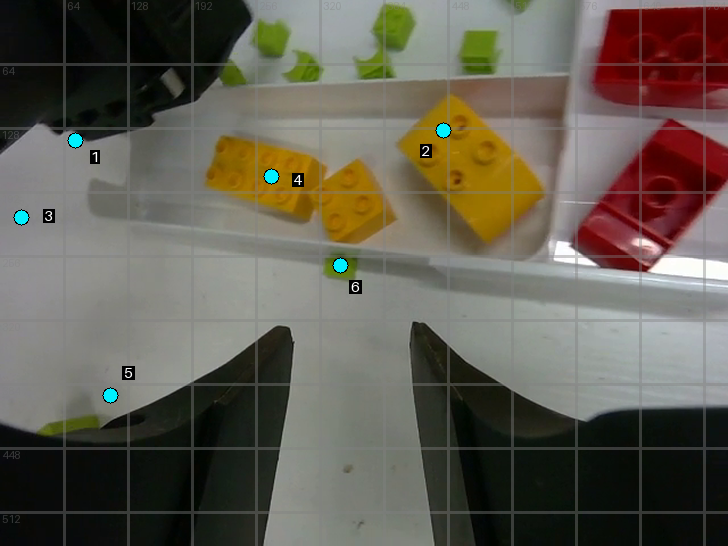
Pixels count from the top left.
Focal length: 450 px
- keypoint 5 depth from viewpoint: 0.293 m
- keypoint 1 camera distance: 0.334 m
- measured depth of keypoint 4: 0.238 m
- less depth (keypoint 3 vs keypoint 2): keypoint 2
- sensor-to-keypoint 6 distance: 0.235 m
